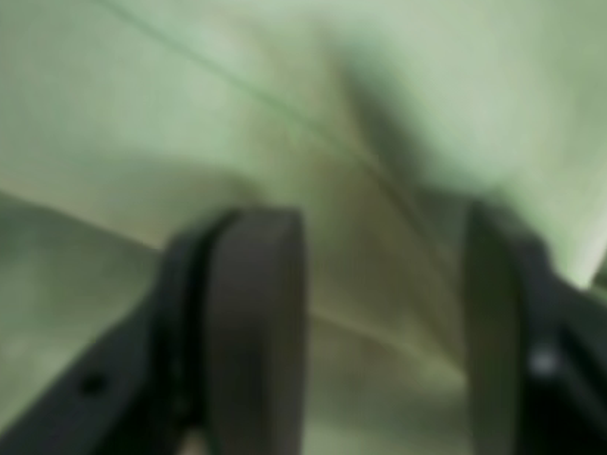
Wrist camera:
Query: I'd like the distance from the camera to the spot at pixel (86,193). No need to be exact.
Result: Looks like 13 centimetres.
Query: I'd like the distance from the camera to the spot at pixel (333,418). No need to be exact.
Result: Looks like 13 centimetres.
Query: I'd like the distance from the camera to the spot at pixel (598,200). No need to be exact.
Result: Looks like 11 centimetres.
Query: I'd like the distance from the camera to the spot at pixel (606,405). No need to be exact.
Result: Looks like 8 centimetres.
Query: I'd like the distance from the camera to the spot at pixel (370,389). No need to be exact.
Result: Looks like 13 centimetres.
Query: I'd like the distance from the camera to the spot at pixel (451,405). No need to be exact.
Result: Looks like 13 centimetres.
